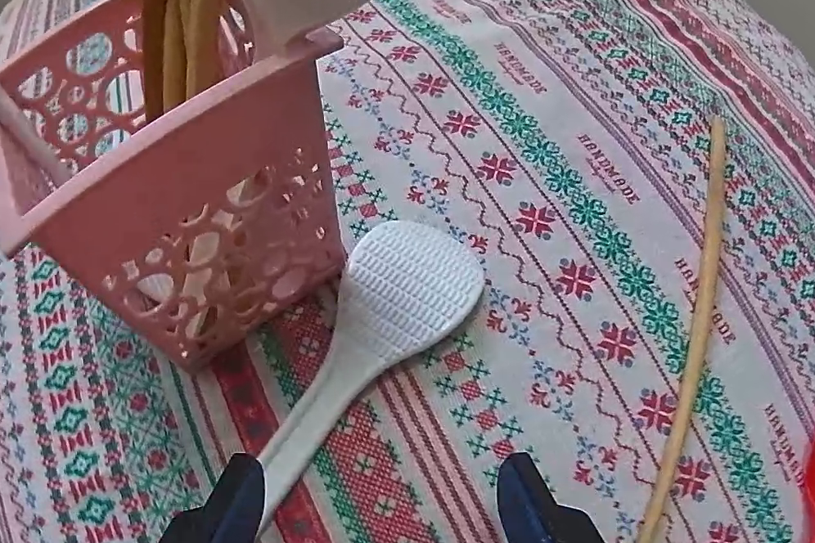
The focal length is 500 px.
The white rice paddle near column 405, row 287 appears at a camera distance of 17 centimetres.
